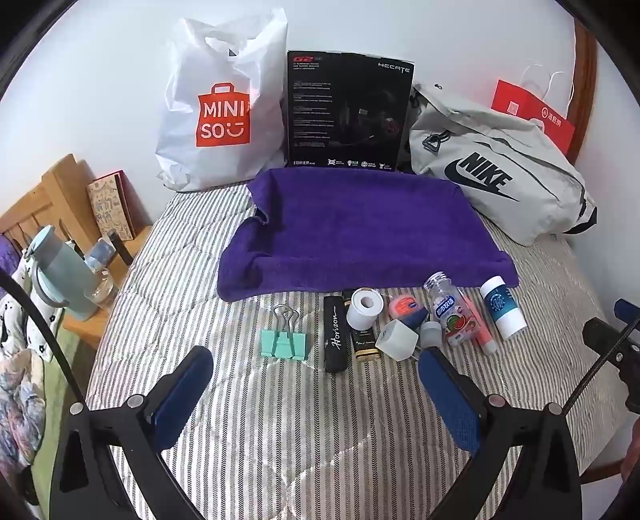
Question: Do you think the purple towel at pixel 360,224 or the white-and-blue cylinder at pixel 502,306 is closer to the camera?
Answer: white-and-blue cylinder

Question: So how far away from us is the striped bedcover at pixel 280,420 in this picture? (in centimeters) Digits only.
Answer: 18

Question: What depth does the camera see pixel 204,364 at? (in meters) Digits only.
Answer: 0.09

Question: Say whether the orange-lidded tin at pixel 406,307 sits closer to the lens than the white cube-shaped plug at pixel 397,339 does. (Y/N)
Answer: N

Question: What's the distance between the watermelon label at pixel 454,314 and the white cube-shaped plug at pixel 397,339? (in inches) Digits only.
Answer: 3

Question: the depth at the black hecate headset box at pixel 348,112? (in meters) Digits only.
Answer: 0.35

